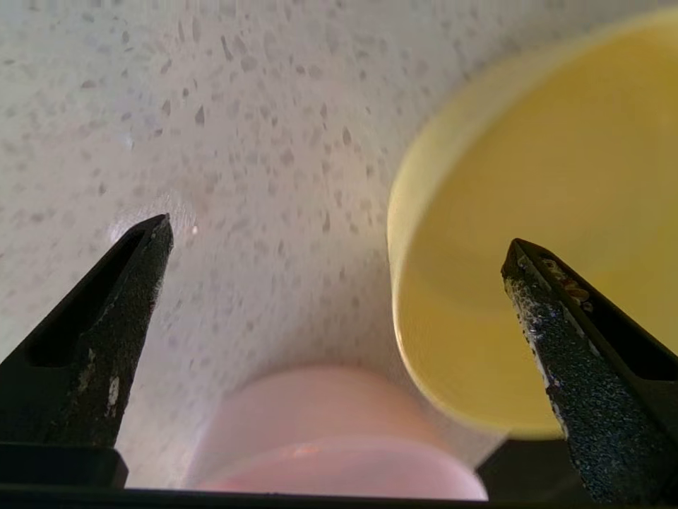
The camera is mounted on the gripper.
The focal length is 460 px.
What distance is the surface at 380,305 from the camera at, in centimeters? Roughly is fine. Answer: 18
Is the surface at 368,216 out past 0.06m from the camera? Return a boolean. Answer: true
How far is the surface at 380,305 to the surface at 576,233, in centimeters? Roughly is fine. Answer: 8
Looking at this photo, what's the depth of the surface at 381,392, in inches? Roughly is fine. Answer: 7
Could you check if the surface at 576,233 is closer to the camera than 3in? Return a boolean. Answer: false
